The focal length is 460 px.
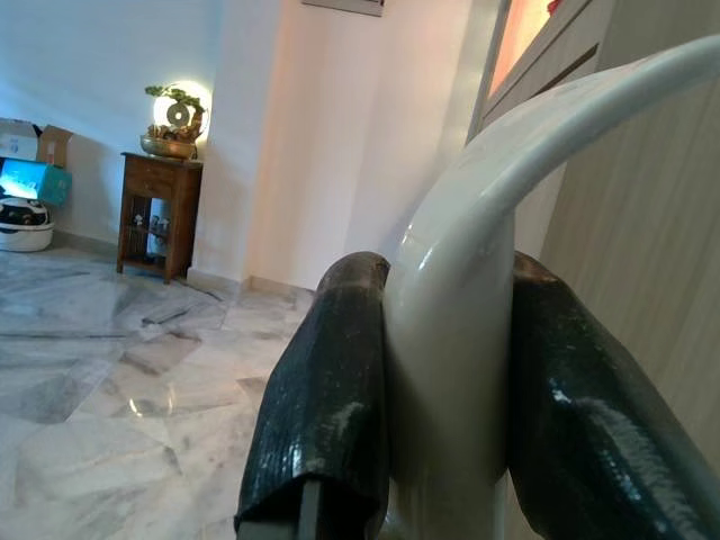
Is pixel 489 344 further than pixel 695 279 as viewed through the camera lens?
No

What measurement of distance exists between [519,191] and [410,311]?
2.1cm

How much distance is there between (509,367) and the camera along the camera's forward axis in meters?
0.067

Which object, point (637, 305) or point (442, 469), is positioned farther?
point (637, 305)

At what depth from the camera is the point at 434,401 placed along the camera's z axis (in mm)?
64

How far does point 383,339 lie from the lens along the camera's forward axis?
64mm

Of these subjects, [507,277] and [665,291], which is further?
[665,291]

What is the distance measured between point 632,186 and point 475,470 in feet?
2.152

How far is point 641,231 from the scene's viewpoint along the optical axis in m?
0.620

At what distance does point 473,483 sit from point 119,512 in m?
1.315

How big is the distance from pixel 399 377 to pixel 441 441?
0.038 ft

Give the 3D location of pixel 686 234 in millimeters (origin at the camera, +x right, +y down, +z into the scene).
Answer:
(442, -37, 612)

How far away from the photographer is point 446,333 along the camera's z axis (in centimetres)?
6.2

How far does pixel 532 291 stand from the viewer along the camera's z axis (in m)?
0.068

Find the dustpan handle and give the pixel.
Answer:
(473,281)

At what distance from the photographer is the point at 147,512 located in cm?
110.6

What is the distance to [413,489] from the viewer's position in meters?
0.068

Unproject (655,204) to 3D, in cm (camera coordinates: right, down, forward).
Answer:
(39.6, -7.7, 60.9)
